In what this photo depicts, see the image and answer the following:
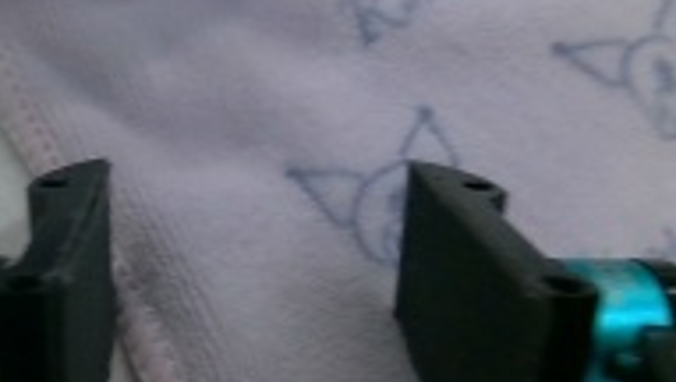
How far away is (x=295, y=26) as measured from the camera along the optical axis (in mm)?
124

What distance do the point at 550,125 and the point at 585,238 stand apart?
0.80 inches

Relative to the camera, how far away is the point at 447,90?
12.6 cm

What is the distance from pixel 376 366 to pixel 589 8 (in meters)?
0.086

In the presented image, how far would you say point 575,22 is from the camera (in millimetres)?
145

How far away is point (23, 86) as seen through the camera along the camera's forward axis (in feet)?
0.319

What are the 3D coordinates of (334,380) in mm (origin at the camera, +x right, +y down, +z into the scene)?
(-1, 22, 93)

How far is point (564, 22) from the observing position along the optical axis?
0.144 m

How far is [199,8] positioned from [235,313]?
0.175 ft

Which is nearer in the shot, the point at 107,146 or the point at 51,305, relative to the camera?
the point at 51,305

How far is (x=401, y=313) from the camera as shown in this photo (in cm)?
9.8

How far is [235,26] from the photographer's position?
12.0 cm

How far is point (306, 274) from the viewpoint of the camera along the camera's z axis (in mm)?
98

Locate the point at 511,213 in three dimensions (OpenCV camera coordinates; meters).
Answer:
(0.024, 0.003, 0.115)

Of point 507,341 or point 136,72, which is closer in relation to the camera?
point 507,341

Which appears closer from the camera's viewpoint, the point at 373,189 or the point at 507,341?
the point at 507,341

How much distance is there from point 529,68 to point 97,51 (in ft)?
0.232

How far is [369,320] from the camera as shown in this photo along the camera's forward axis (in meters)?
0.098

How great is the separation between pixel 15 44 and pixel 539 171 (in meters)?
0.079

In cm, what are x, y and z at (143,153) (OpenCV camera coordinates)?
(-2.6, -0.5, 10.0)
